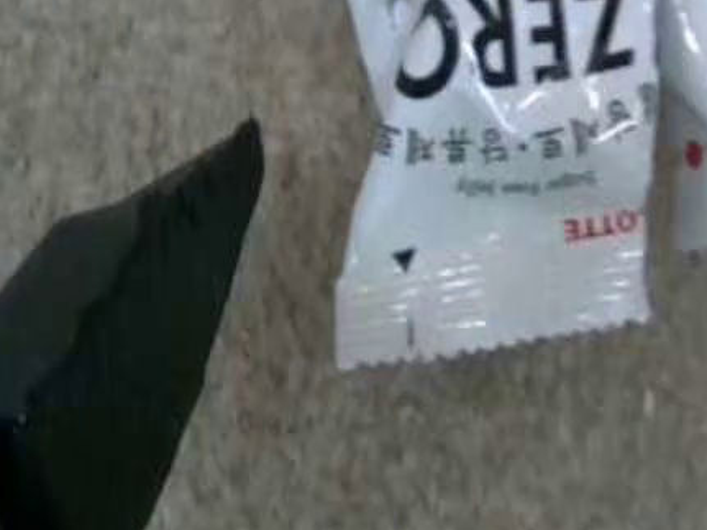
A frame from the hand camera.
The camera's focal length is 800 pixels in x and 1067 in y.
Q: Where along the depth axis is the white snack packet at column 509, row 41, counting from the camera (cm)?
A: 12.0 centimeters
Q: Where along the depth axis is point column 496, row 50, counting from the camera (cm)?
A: 12.0 centimeters
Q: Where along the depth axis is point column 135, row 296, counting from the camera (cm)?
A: 9.6 centimeters
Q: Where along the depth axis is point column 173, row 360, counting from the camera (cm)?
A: 10.6 centimeters
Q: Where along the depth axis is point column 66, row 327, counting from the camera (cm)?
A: 8.8 centimeters
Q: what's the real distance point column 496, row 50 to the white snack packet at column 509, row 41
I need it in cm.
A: 0.2 centimeters
